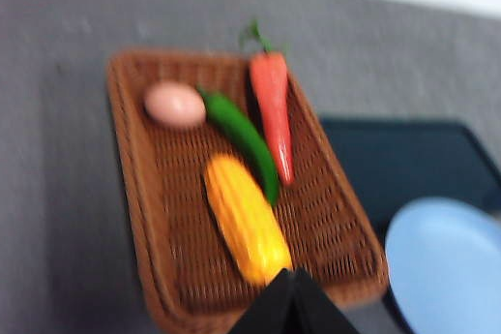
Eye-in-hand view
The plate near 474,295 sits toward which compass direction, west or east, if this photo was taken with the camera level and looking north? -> east
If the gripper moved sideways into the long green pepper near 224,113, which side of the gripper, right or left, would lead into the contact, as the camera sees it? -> left
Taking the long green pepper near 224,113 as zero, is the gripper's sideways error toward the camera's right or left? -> right
